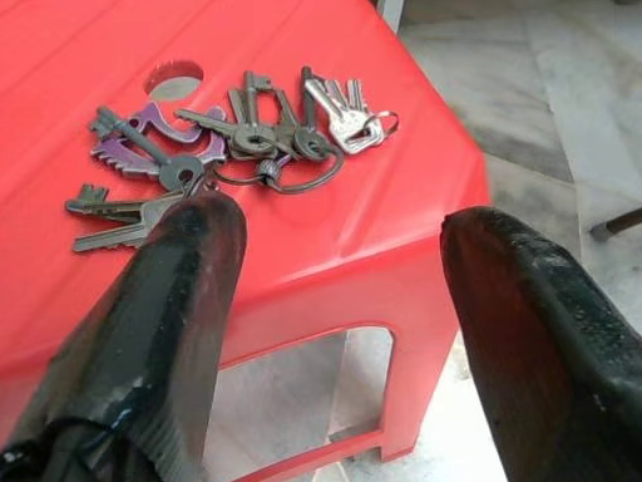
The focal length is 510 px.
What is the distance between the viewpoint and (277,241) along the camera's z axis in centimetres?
20.2

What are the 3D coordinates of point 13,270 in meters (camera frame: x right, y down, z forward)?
(-0.118, 0.011, 0.190)

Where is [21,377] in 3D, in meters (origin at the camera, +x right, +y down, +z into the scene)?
(-0.107, 0.048, 0.180)

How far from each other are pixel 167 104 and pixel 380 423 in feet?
1.051

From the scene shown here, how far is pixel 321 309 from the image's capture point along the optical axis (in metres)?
0.221

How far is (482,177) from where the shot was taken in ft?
0.784

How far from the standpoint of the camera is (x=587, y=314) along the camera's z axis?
0.205 feet

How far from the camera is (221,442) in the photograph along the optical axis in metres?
0.567

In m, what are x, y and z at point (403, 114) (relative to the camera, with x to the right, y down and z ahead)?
(0.039, -0.062, 0.243)

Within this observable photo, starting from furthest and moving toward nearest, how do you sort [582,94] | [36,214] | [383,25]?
[582,94] > [383,25] > [36,214]

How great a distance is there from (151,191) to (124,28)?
4.66 inches

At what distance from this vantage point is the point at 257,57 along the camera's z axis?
10.36 inches

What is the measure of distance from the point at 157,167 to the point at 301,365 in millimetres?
444

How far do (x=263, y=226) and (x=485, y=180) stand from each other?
4.44 inches

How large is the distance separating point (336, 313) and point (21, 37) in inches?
8.85

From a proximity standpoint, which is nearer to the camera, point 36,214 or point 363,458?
point 36,214

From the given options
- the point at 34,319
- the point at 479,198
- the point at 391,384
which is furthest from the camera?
the point at 391,384

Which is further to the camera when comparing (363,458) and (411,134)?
(363,458)

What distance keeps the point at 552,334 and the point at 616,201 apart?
84.4 centimetres

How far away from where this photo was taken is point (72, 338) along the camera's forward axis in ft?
0.199

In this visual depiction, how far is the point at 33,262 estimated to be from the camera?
19.2 centimetres

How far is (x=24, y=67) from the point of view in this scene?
25.2 cm

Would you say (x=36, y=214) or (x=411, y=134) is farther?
(x=411, y=134)
